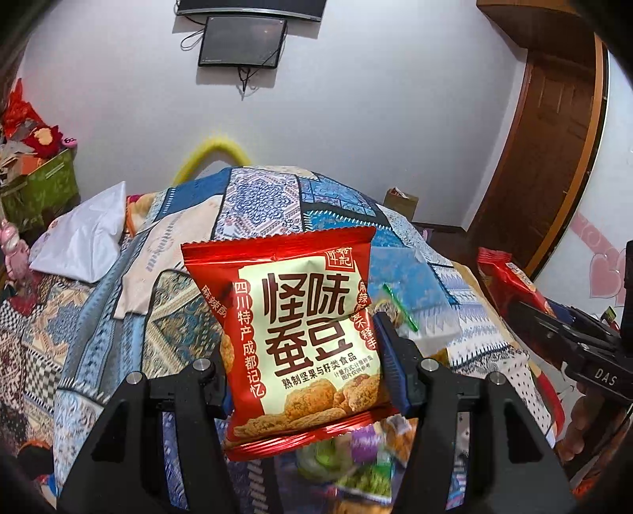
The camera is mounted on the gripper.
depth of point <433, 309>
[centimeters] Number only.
36.5
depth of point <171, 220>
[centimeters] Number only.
43.6
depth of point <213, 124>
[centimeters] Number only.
106.5
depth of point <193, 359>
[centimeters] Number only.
24.9
